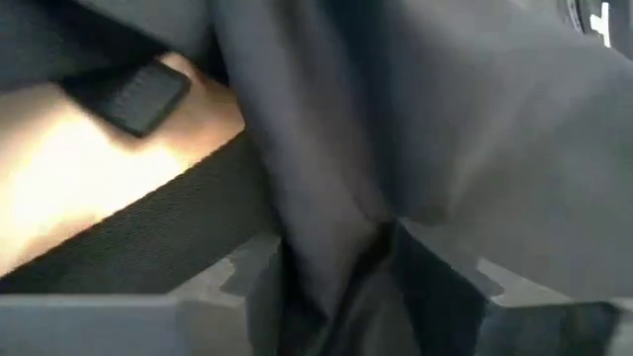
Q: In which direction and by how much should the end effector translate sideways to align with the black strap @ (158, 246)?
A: Best guess: 5.2 cm to the left.
